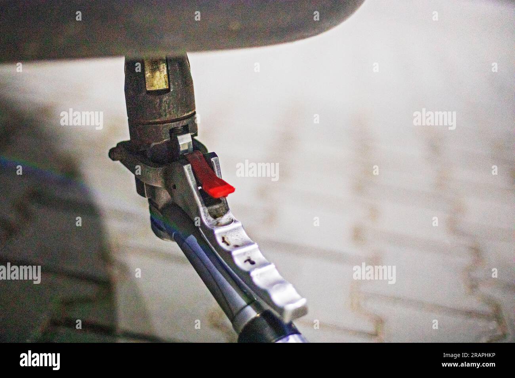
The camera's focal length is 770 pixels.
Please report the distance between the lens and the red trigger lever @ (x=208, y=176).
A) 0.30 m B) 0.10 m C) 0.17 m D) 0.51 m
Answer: D
